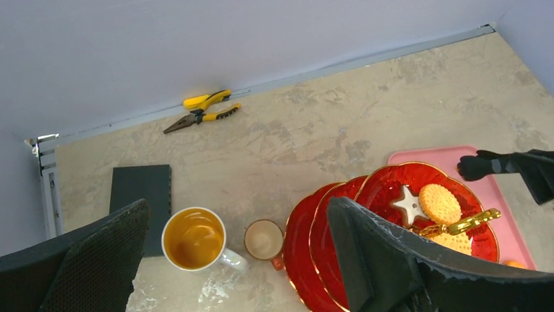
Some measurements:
distance gripper fingertips→the mug near [194, 234]? Report lengths in cm. Roughly is fine.
=> around 38 centimeters
